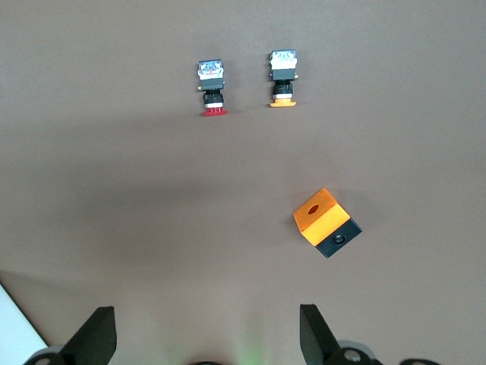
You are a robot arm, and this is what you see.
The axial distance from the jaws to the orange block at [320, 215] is 32 centimetres.
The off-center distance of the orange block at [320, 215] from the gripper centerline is 16 centimetres right.
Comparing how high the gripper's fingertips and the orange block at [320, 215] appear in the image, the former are lower.
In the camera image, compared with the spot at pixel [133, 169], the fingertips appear lower.
